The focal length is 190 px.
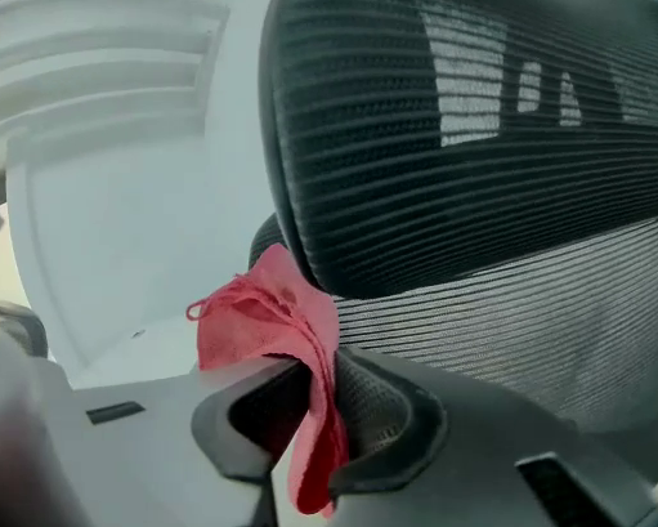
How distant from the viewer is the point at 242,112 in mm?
594

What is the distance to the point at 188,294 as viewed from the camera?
0.775m

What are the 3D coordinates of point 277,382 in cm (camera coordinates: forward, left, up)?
(7.5, 2.2, -5.1)

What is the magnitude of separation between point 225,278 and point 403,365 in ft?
3.271

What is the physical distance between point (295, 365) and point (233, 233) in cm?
101.2

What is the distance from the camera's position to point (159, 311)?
0.674 m

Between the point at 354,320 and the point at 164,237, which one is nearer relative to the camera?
the point at 354,320

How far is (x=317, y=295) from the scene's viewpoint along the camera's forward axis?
11.1cm

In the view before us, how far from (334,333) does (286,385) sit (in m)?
0.038

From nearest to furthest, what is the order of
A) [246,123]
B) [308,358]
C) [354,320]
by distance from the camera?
[308,358], [354,320], [246,123]

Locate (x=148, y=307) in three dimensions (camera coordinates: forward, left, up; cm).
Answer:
(64.5, 76.5, -19.7)

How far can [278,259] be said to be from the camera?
117 millimetres

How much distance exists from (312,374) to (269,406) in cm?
3.1

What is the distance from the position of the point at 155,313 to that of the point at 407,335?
0.975 m

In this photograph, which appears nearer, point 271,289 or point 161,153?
point 271,289

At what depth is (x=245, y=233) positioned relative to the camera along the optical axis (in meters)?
0.881

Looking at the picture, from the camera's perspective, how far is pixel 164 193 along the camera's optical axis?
0.717 m

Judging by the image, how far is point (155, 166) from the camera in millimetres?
679

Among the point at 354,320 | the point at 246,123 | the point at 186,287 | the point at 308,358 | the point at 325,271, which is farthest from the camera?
the point at 186,287

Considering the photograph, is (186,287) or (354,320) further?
(186,287)

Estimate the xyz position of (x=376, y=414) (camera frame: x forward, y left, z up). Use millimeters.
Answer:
(73, -21, -66)

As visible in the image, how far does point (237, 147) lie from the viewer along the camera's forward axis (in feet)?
2.250

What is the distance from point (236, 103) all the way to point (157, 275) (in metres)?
0.796
